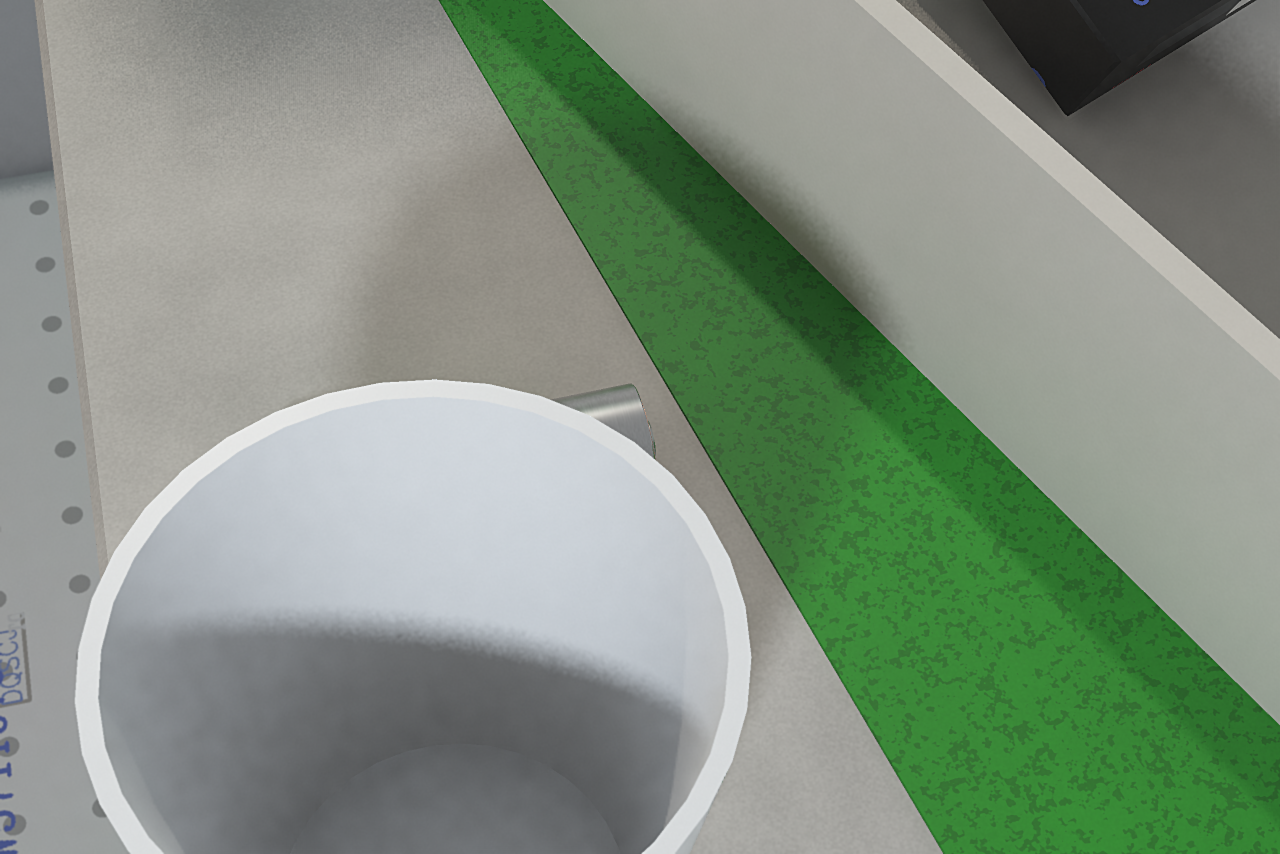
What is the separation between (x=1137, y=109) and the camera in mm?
478

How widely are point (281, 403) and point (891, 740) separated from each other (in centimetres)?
13.0

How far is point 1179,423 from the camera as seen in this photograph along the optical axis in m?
0.380

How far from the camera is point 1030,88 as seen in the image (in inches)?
18.94

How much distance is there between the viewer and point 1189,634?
41.2cm

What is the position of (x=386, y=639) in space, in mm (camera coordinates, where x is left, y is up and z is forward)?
(40, -34, 374)

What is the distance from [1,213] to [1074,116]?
1322 mm

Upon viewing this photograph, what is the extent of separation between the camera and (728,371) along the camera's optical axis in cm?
44.4

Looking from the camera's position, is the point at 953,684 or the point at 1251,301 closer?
the point at 953,684

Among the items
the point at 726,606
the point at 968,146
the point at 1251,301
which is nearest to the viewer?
the point at 726,606

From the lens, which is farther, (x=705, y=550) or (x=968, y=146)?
(x=968, y=146)

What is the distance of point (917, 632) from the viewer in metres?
0.413

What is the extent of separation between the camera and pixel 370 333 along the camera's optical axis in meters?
0.450

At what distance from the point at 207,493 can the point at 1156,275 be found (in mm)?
148

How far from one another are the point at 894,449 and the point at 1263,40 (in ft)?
0.426

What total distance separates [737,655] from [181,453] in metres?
0.158

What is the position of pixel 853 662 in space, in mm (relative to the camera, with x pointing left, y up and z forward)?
(-37, -41, 409)

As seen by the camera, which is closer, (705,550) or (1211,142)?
(705,550)

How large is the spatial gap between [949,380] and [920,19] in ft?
0.309

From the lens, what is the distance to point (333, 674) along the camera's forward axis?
374 mm

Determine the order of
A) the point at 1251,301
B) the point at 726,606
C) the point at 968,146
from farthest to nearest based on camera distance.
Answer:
the point at 1251,301
the point at 968,146
the point at 726,606

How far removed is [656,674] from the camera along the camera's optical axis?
350 mm

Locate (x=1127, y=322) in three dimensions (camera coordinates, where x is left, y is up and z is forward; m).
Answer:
(-0.078, 0.017, 0.377)
